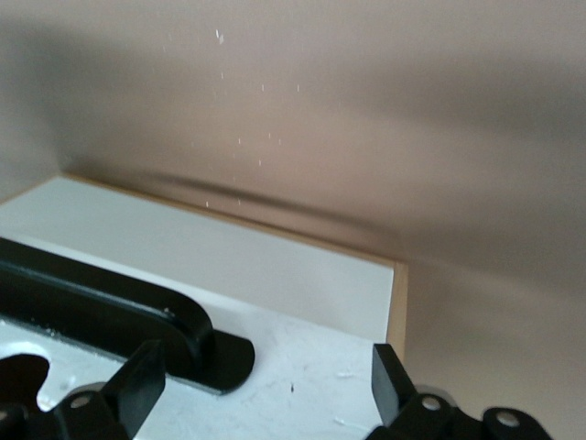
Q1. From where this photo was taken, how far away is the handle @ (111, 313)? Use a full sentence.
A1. Along the camera's viewing axis, the handle @ (111, 313) is 175 mm out.

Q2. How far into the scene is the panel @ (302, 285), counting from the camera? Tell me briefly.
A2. The panel @ (302, 285) lies at roughly 248 mm from the camera.

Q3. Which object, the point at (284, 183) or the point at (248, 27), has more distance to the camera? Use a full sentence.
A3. Of the pair the point at (284, 183) and the point at (248, 27), the one farther out is the point at (284, 183).

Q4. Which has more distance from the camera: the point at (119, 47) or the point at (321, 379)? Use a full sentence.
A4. Comparing how far the point at (321, 379) and the point at (119, 47) are from the camera, the farther is the point at (119, 47).

